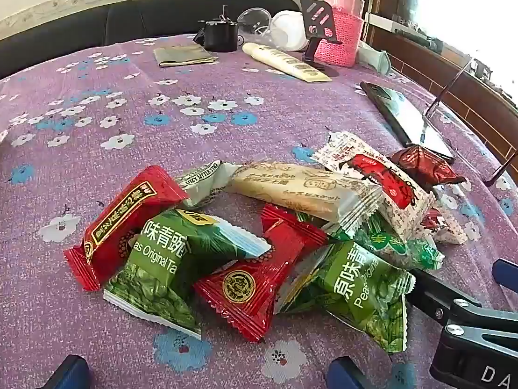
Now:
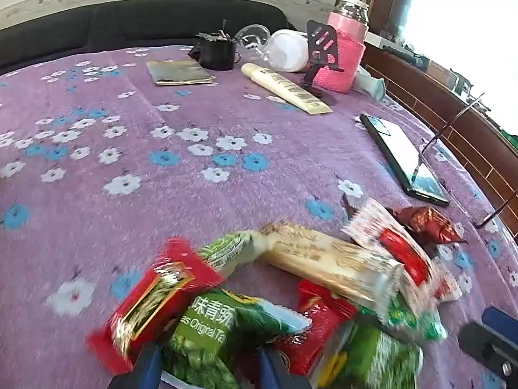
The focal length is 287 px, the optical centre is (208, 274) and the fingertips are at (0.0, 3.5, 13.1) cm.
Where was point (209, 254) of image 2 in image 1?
[182, 180]
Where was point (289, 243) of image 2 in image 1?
[262, 174]
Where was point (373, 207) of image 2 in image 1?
[347, 137]
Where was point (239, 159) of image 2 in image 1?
[228, 116]
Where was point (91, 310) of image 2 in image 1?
[73, 236]
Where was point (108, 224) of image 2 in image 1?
[99, 172]
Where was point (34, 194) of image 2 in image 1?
[39, 156]
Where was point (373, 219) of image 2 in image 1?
[346, 148]
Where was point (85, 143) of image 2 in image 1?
[88, 114]
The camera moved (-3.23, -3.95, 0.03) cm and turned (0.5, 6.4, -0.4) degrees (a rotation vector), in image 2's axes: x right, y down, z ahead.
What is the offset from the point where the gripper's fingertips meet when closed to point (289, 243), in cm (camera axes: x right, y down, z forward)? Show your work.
In image 1: (262, 174)
Lens distortion: too large to triangulate
Depth: about 15.9 cm
Right of the camera: about 4.7 cm
Down from the camera: about -1.8 cm
From the fingertips = (right, down, depth) - fingertips = (4.7, -1.8, 15.9) - (0.0, 3.5, 13.1) = (4.7, -5.3, 2.8) cm
Between the fingers? no
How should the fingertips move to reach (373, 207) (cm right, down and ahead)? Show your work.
In image 1: (347, 137)
Lens distortion: large, but it has little effect on this depth
Without the rotation = (347, 137) rotated by (-0.5, -6.4, 0.4) degrees = (310, 147)
Shift in x = 310 - 373 = -63 px
Pixels from centre = 310 - 208 = 102 px
Depth = (focal length * move right - pixels from centre * move ahead) / shift = (287 * (-3.23) - 102 * 0.03) / (-63) = (-927.01 - 3.06) / (-63) = -930.07 / (-63) = 14.8 cm
Right of the camera: about 9.9 cm
Down from the camera: about -4.0 cm
From the fingertips = (right, down, depth) - fingertips = (9.9, -4.0, 14.8) - (0.0, 3.5, 13.1) = (9.9, -7.5, 1.7) cm
Between the fingers? no
